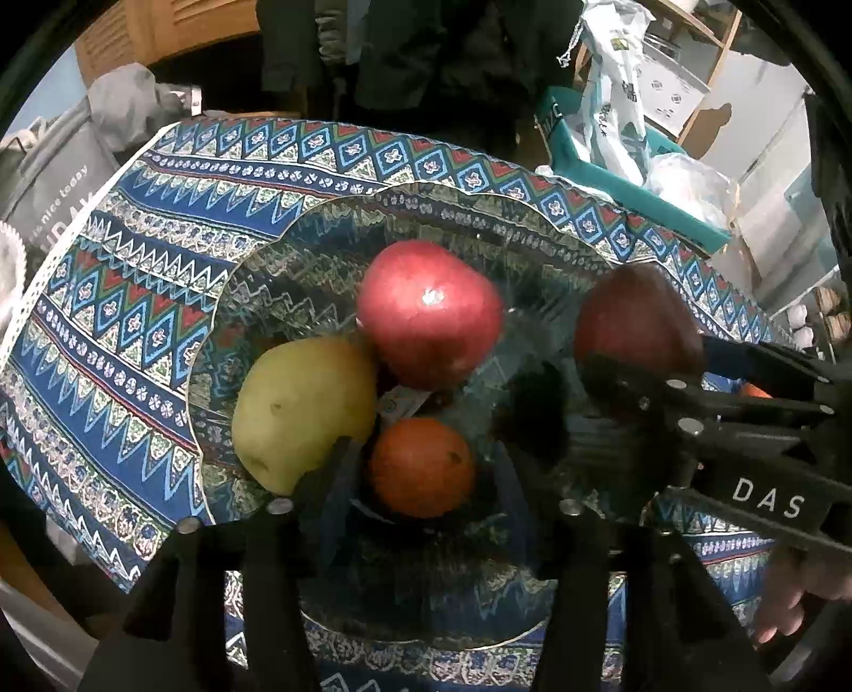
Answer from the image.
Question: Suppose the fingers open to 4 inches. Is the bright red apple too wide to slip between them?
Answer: nope

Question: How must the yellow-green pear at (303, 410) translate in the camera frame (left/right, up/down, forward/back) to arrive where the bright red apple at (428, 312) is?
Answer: 1.8 inches right, 1.5 inches up, 0.6 inches forward

